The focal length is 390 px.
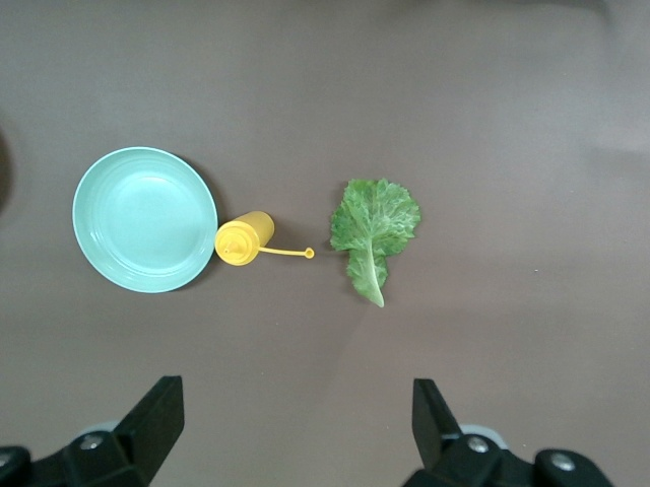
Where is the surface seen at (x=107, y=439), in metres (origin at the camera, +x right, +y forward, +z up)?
(-0.061, 0.108, -0.054)

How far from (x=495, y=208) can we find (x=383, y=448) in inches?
15.89

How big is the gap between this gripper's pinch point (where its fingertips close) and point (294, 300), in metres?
0.409

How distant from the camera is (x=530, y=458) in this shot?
0.611 metres

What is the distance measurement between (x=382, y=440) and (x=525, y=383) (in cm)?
23.5

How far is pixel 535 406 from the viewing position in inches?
23.42

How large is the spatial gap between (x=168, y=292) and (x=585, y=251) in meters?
0.600

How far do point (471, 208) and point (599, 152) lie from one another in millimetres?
185

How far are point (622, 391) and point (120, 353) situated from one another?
2.494 feet

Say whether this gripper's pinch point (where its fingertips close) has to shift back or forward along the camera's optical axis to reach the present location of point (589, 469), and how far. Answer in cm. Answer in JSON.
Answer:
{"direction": "back", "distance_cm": 7.0}

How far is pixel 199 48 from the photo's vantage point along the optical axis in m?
0.511

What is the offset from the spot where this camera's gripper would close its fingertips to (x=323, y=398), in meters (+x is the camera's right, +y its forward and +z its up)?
(0.004, 0.434, -0.174)

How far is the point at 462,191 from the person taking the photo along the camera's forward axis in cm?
53.9

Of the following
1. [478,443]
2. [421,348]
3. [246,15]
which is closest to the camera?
[478,443]

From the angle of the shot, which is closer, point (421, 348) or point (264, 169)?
point (264, 169)

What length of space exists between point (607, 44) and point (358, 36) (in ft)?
1.058

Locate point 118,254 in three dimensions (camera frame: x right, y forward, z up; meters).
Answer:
(-0.297, 0.554, -0.013)

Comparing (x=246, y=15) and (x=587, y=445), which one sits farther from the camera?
(x=587, y=445)

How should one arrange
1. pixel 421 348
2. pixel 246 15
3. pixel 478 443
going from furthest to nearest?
pixel 421 348 > pixel 246 15 > pixel 478 443

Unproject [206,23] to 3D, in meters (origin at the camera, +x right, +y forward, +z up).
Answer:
(-0.157, 0.505, 0.287)

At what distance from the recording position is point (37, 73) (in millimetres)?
519

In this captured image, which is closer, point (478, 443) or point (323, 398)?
point (478, 443)

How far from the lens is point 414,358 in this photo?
58.4 cm

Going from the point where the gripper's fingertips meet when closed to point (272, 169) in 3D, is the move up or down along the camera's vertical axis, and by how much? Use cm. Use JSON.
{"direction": "up", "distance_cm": 16.3}

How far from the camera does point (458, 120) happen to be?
52.2 cm

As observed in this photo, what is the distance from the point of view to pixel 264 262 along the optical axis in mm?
561

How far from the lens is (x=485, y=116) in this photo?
520 millimetres
